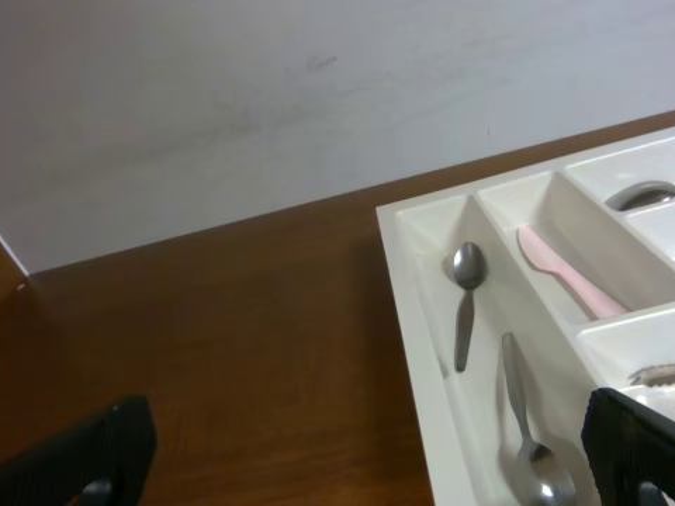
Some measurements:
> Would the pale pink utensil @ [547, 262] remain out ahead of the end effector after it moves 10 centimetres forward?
Yes
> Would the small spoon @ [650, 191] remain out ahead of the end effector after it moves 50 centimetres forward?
No
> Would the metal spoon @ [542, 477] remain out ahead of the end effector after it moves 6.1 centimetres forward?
Yes
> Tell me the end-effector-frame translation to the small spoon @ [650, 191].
Right 9.9 inches; down 2.3 inches; forward 12.7 inches
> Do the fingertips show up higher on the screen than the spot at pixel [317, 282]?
No
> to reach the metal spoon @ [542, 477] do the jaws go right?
Yes
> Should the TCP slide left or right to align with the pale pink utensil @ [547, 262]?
Right
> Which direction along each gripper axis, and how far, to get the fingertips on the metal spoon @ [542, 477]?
Right 3.5 inches; down 5.3 inches; forward 3.5 inches
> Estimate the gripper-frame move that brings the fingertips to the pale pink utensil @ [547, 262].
Right 5.7 inches; down 3.9 inches; forward 10.4 inches
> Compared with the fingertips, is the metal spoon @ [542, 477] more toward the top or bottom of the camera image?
Bottom
